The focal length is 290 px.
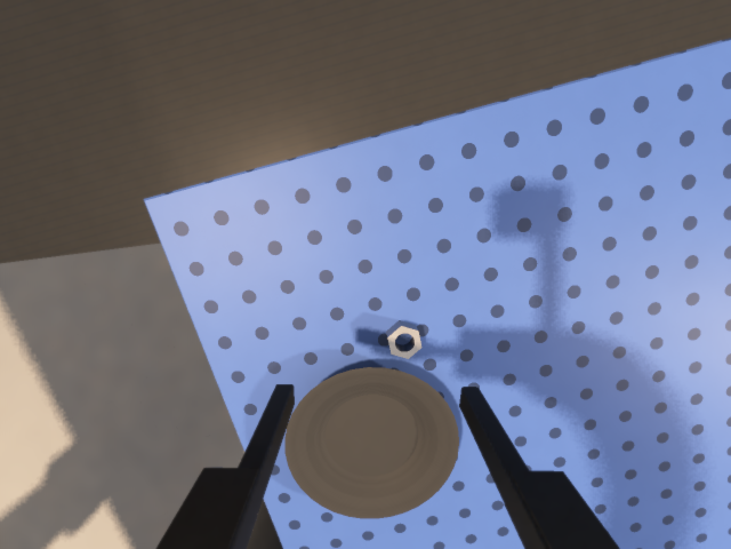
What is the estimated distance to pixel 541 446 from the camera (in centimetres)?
27.1

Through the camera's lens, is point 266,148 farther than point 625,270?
Yes

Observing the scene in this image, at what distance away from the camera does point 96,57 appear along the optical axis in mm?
971

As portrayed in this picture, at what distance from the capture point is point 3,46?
0.96 meters

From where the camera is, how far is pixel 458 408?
262mm

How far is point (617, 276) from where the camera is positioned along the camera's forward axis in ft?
0.79

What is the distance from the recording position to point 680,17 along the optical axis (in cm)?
98.5

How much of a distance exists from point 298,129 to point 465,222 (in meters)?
0.98

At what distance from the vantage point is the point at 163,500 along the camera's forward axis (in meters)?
0.55

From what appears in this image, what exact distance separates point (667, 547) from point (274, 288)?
0.48 m

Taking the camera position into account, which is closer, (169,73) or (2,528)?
(2,528)

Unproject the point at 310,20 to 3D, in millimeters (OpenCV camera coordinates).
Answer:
(-185, -851, 963)

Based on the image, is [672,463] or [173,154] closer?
[672,463]

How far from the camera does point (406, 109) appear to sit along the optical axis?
1022mm

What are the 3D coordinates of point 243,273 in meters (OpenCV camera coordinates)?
(-0.099, 0.000, 0.234)

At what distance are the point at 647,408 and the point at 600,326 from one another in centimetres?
9.9

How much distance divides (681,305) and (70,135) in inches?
63.26
